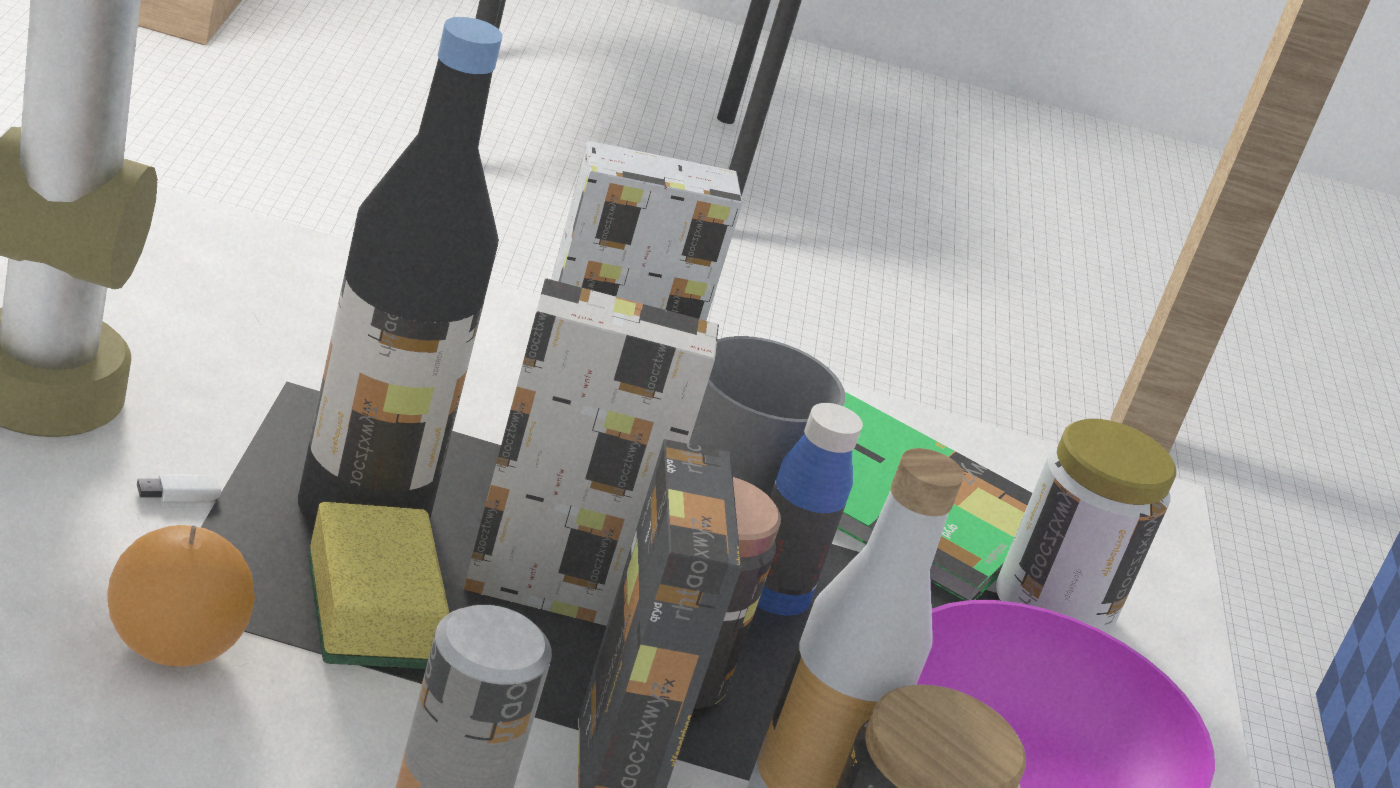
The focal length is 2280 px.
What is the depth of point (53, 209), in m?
1.214
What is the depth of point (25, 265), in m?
1.241
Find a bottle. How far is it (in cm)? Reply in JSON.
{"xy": [810, 506], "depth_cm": 127.9}
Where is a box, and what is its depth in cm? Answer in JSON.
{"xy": [585, 447], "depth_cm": 120.7}
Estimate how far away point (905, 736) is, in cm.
104.1
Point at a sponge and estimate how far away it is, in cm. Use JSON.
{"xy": [375, 585], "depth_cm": 118.0}
